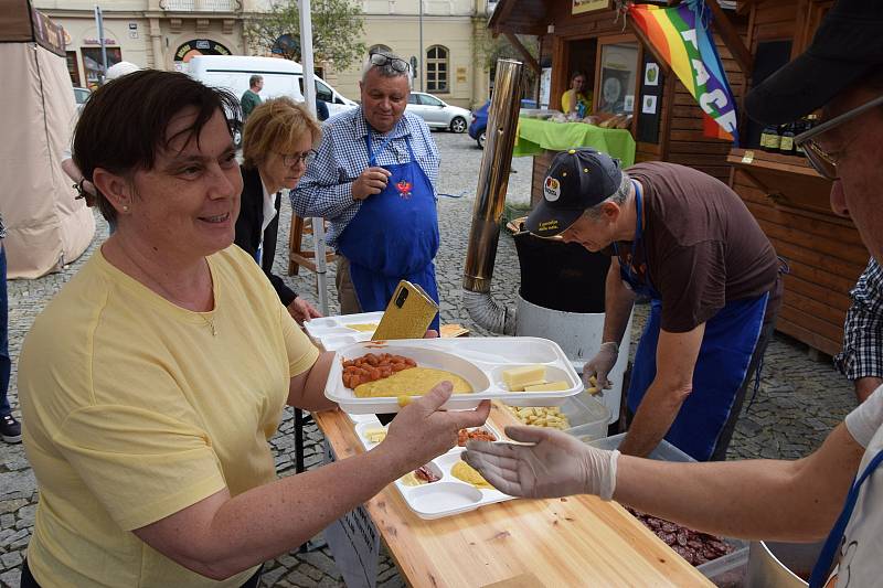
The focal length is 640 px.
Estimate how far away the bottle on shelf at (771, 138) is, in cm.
494.1
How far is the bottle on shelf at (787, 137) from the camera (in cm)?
480.5
